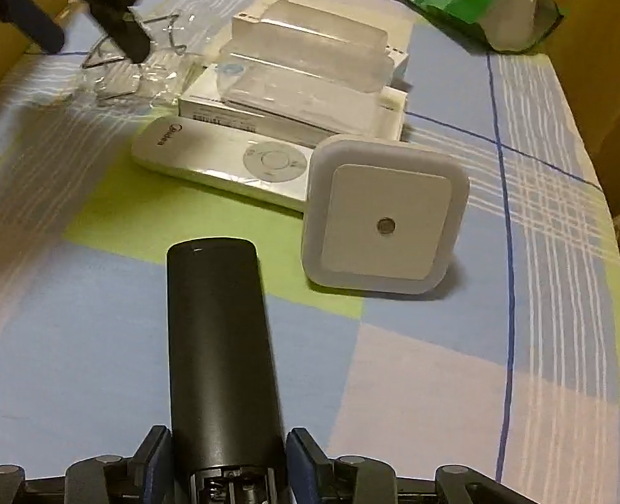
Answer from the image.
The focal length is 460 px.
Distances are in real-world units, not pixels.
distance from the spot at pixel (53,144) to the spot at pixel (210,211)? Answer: 114 mm
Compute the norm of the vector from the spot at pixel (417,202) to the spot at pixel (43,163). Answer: 202 mm
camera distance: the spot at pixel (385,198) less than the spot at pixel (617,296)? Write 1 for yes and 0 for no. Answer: 1
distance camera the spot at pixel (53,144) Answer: 247 mm
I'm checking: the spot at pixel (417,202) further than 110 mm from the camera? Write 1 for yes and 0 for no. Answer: 1
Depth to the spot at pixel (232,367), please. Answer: 135 mm
